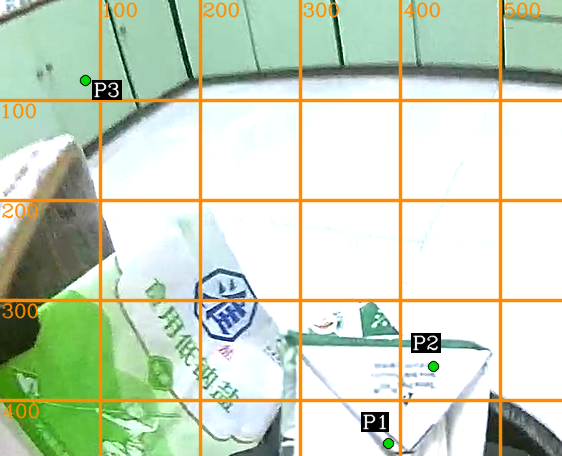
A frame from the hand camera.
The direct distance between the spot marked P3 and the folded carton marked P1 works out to 90.5 inches.
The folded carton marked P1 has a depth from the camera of 3.1 inches.
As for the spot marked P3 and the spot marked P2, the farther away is the spot marked P3.
